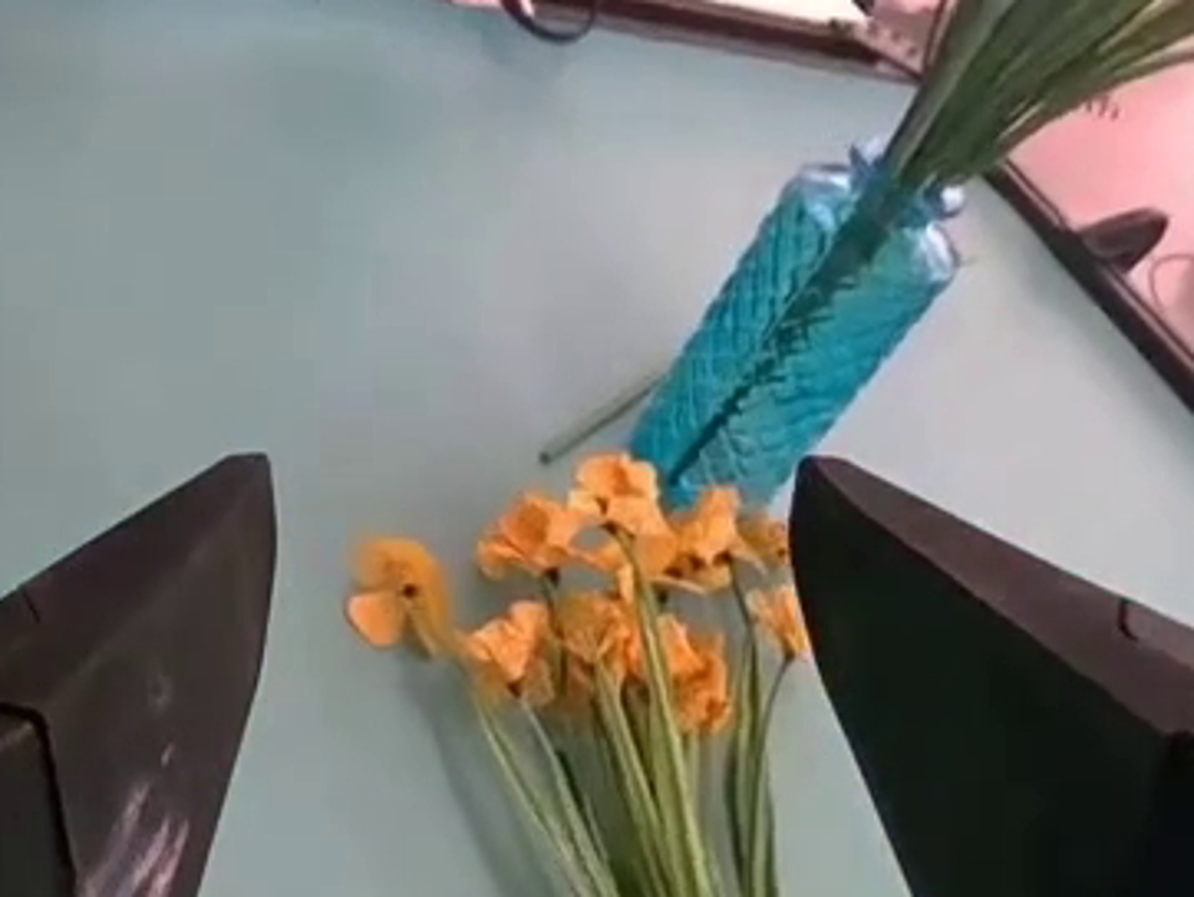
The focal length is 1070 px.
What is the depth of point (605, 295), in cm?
44.2
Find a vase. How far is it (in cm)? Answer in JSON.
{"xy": [846, 268], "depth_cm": 31.5}
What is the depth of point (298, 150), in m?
0.445
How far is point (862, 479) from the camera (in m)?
0.099
